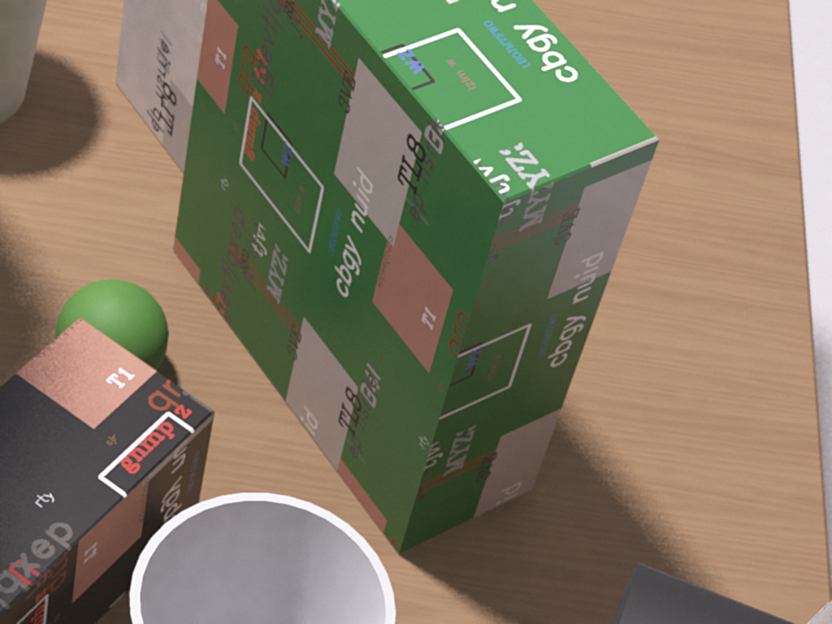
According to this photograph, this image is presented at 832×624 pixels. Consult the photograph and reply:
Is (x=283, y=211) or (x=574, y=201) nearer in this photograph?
(x=574, y=201)

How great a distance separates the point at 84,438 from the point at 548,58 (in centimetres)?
20.2

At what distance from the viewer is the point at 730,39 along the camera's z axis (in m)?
1.078

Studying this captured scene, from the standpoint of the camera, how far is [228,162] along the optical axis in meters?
0.866

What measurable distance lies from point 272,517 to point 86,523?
61 millimetres

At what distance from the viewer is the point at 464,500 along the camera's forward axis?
2.828 ft

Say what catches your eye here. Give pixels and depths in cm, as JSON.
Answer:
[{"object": "box", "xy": [409, 231], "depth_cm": 76.9}]

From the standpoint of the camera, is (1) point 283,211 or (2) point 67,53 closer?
(1) point 283,211

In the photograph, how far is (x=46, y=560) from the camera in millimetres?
752

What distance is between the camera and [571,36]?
1060 mm

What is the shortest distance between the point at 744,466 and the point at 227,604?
0.769 ft

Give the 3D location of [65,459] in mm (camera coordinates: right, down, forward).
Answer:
(-118, 50, 778)

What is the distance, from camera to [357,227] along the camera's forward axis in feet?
2.620

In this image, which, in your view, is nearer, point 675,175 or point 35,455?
point 35,455

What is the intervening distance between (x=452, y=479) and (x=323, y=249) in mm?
96

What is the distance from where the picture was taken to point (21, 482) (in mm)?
770

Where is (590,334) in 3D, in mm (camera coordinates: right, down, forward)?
(71, 9, 949)

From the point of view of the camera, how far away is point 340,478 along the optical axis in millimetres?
882
